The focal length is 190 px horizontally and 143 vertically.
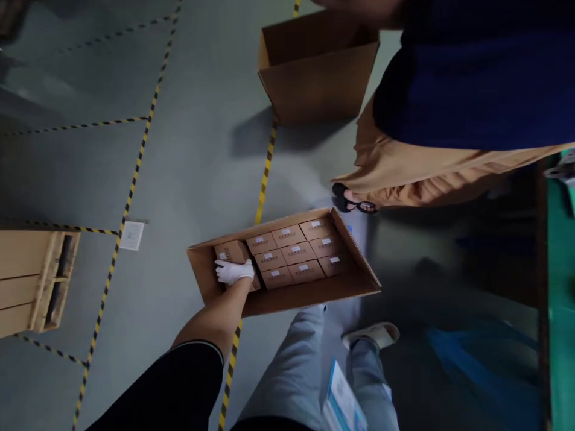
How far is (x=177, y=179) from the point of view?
1.394 meters

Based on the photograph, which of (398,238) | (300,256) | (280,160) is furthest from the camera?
(280,160)

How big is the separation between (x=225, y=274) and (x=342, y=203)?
76.0 cm

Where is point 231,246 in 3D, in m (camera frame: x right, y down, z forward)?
(-0.215, 0.158, 0.698)

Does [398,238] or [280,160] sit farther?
[280,160]

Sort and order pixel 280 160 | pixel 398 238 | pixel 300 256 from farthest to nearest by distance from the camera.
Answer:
pixel 280 160
pixel 398 238
pixel 300 256

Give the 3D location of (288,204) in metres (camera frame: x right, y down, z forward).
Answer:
(0.001, -0.092, 1.255)

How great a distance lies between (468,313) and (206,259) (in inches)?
49.36

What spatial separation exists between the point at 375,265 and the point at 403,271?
0.449 ft

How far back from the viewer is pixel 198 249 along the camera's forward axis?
0.618m

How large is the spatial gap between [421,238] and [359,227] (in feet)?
1.064

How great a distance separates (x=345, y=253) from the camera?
2.439 ft

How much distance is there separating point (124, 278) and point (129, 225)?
1.898 ft

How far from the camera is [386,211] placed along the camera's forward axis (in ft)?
3.734

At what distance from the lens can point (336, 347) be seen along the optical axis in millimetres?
1073

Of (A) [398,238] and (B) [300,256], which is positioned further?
(A) [398,238]

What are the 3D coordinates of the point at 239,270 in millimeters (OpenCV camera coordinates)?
(-161, 239, 606)

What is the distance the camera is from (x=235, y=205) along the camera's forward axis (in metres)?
1.254

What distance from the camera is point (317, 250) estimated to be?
0.756 meters

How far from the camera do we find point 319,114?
111.9 centimetres

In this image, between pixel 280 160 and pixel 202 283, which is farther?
pixel 280 160

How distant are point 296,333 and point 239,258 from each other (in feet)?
1.401

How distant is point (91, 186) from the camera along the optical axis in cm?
168.4
